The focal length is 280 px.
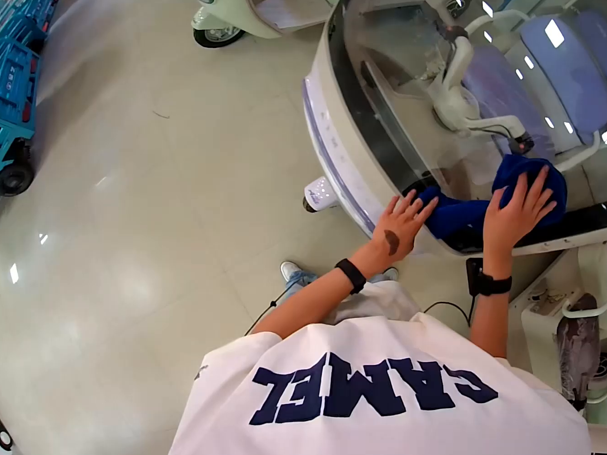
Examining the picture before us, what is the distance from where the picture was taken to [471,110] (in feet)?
2.143

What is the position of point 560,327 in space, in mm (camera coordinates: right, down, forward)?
(1285, 504, 888)

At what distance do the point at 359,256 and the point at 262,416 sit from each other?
32.5cm

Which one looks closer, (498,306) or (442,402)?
(442,402)

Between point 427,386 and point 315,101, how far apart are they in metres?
0.767

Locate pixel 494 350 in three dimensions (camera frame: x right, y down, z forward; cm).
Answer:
(33.8, 22.1, 37.8)

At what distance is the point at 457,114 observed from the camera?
65.8 cm

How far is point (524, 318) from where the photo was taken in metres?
1.161

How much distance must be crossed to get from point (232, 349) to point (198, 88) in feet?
5.729

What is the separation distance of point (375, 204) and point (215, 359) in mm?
559

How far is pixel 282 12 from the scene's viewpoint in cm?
131.1

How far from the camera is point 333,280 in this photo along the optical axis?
1.508ft

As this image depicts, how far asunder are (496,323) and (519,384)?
0.191 m

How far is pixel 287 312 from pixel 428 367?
252mm

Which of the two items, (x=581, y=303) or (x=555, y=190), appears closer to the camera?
(x=555, y=190)

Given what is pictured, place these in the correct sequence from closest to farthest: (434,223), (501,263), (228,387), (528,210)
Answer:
1. (228,387)
2. (528,210)
3. (501,263)
4. (434,223)

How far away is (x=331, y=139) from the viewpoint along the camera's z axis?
2.434 ft

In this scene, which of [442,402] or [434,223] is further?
[434,223]

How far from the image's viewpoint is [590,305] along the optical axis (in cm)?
80.8

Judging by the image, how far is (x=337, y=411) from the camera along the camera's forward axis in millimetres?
202

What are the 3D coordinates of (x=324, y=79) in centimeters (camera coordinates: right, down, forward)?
(4.7, -40.1, 68.0)

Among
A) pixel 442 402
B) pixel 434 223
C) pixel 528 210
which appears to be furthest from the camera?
pixel 434 223

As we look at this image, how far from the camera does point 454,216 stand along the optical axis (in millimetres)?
487
